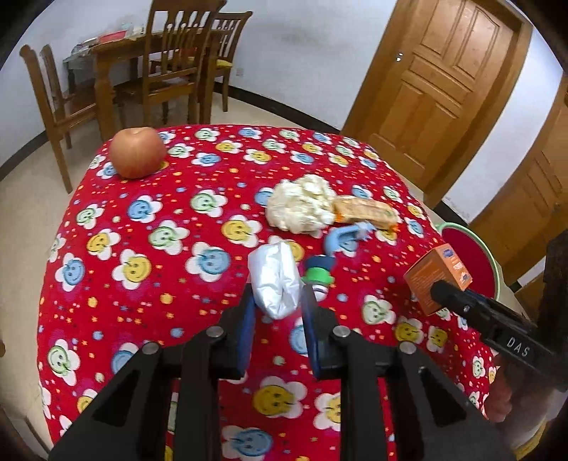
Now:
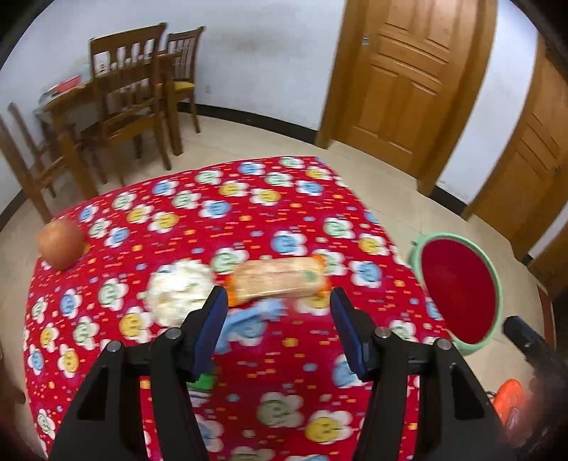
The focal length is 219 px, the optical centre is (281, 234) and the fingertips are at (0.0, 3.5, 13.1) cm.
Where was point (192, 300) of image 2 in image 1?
[321, 206]
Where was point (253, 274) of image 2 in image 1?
[350, 203]
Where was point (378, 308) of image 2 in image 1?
[426, 250]
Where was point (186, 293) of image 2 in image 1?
[315, 200]
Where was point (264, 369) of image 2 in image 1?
[362, 276]
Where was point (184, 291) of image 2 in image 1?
[315, 197]
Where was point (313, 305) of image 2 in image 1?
[386, 237]
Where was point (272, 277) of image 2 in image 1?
[365, 208]
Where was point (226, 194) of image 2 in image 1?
[308, 150]
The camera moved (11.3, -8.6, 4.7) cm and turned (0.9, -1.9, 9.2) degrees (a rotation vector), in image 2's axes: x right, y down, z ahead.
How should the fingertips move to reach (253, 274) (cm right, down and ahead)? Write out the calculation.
Match in image 1: (350, 203)
Lens distortion: small
Without the rotation = (350, 203) rotated by (-0.9, 1.9, -9.2) degrees = (352, 195)
Shift in x = 352 - 253 = 99 px
Pixels from centre = 352 - 281 = 71 px
Depth = (focal length * move right - pixels from centre * move ahead) / shift = (219 * 11.3 - 71 * 4.7) / 99 = (2474.7 - 333.7) / 99 = 2141 / 99 = 21.6 cm
Right of the camera = (x - centre x) * depth / focal length = (253 - 281) * 21.6 / 219 = -2.8 cm
Down from the camera = (y - centre y) * depth / focal length = (274 - 234) * 21.6 / 219 = 3.9 cm
From the fingertips = (right, down, depth) - fingertips = (-2.8, 3.9, 21.6) - (0.0, 3.5, 13.1) = (-2.8, 0.4, 8.5) cm
Between the fingers? no
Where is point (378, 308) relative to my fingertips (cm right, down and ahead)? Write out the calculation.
Match in image 1: (426, 250)
Lens distortion: too large to triangulate
Depth: about 21.1 cm
Right of the camera: about 10.6 cm
Down from the camera: about 8.0 cm
From the fingertips = (right, down, depth) - fingertips = (10.6, 8.0, 21.1) - (0.0, 3.5, 13.1) = (10.6, 4.5, 8.0) cm
Between the fingers? no
